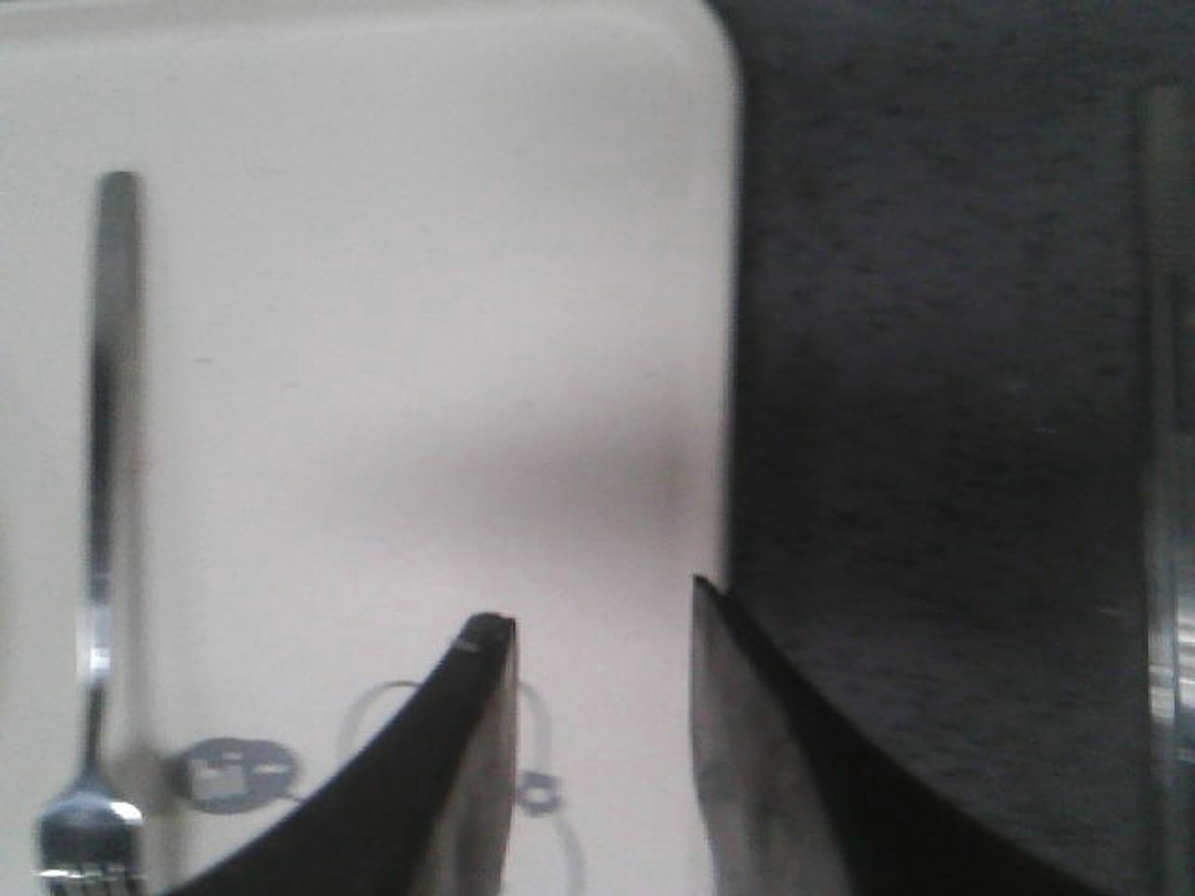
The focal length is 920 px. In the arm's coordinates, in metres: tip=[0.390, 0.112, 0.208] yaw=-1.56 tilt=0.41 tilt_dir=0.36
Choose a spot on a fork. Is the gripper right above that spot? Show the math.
Fork: pixel (88, 829)
Spot straight below the gripper: (672, 576)
Offset right in the picture ~ -0.129 m
Offset up in the picture ~ -0.052 m
Picture right, in the arm's axes = (cos(yaw), sin(yaw)) = (cos(-1.56), sin(-1.56)) = (0.011, -1.000)
Picture up, in the arm's axes = (-sin(yaw), cos(yaw)) = (1.000, 0.011)
Move = offset right * picture right + offset up * picture up = -0.129 * (0.011, -1.000) + (-0.052) * (1.000, 0.011) = (-0.053, 0.128) m
Target = tip + move = (0.390, 0.112) + (-0.053, 0.128) = (0.337, 0.240) m
Length of the move = sqrt((-0.053)**2 + 0.128**2) = 0.139 m
Lined up (within 0.02 m)? 0.139 >= 0.02, so no
